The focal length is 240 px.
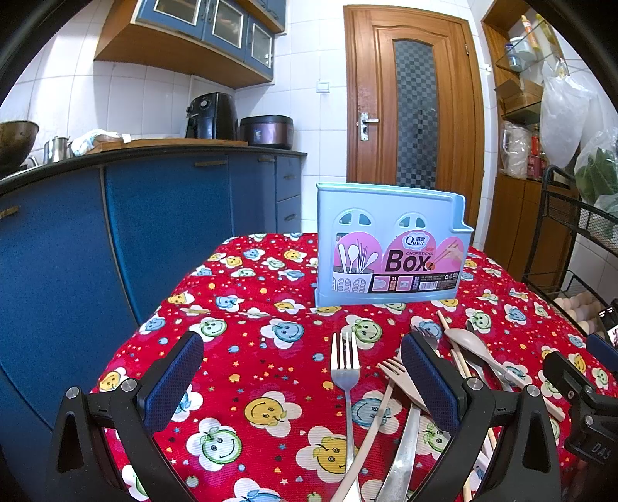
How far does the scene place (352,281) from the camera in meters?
0.252

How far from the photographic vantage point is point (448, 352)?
7.33 inches

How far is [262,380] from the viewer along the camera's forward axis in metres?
0.172

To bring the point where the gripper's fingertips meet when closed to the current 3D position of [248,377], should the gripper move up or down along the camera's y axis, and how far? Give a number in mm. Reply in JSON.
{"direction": "down", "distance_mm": 56}

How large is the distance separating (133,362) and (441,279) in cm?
34.2

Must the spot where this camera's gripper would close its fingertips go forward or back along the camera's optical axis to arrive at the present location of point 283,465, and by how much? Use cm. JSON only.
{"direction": "back", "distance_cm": 2.6}

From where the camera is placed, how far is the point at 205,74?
954mm

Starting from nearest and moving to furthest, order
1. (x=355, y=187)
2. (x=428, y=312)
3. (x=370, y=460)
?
(x=370, y=460) < (x=355, y=187) < (x=428, y=312)

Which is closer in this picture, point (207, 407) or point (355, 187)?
point (207, 407)

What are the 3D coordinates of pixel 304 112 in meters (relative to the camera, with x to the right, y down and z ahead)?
(0.003, -0.959, 1.284)

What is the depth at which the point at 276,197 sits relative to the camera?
1162 mm

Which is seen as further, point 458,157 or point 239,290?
point 458,157

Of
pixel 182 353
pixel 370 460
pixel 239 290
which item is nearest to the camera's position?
pixel 182 353

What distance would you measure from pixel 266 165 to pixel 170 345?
0.961m

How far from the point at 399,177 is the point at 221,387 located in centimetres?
141.6

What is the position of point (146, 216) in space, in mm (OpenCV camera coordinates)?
(-373, -114, 469)

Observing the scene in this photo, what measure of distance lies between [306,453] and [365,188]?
8.70 inches

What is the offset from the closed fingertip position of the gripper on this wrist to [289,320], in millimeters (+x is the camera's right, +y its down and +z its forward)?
(-15, 21, 102)

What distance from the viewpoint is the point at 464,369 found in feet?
0.523

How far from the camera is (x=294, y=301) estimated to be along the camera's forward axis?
0.958 feet

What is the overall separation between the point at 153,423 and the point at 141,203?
0.544m

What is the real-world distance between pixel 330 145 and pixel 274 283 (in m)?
1.274

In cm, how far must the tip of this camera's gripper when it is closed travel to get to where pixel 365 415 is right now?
8.4

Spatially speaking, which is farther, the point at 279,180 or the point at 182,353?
the point at 279,180

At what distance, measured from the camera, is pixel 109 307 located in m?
0.394

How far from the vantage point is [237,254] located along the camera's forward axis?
425 mm

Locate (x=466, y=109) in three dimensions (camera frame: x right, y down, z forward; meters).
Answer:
(0.970, -0.932, 0.951)
